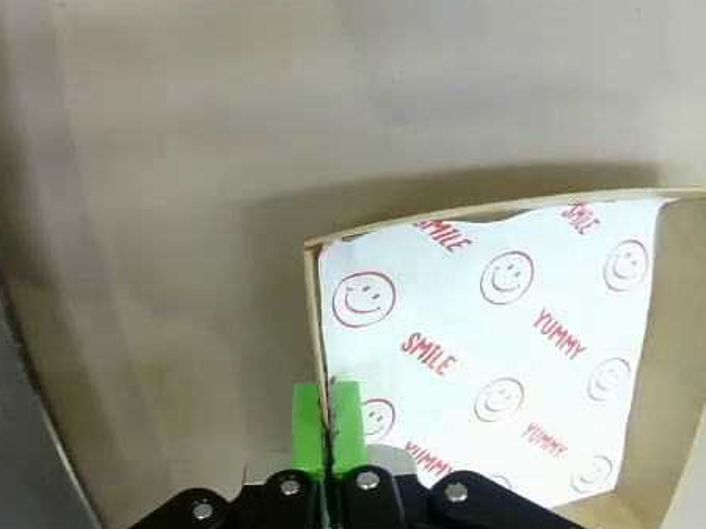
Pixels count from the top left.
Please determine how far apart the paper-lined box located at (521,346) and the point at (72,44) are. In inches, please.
6 inches
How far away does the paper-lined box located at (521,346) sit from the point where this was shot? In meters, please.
0.18 meters
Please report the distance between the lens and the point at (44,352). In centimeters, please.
16 centimeters
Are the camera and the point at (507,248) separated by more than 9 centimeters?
Yes
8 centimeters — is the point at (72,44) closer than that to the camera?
No
